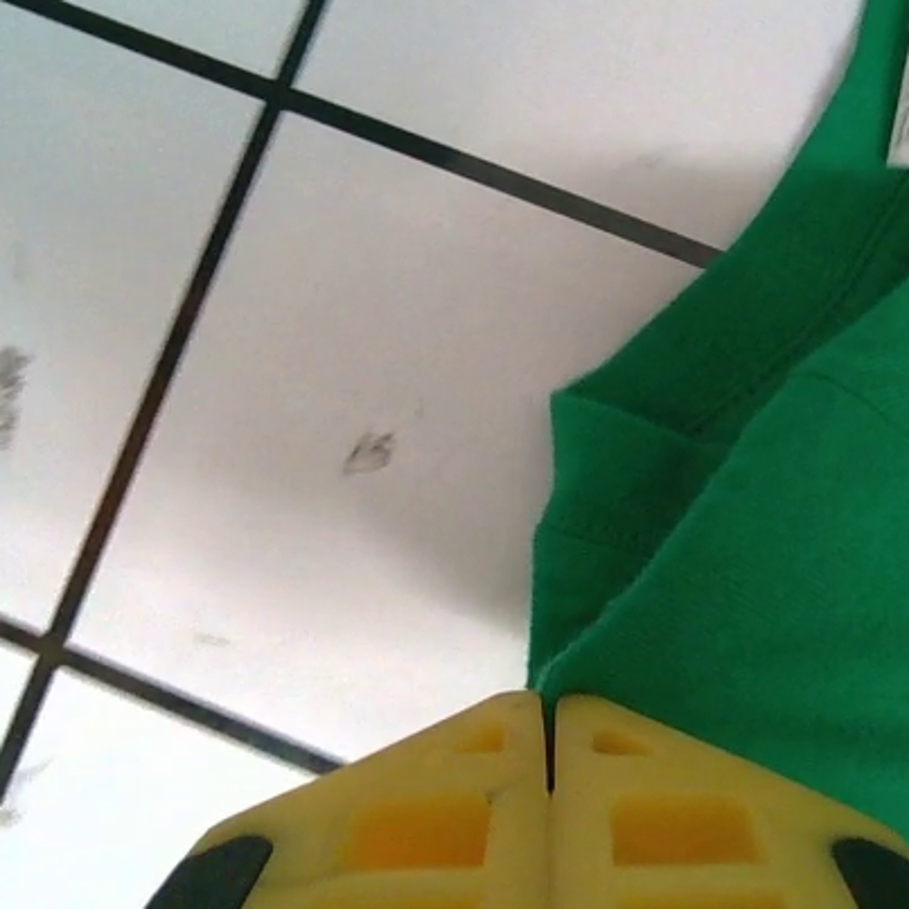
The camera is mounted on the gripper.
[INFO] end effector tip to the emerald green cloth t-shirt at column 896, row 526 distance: 7.1 centimetres
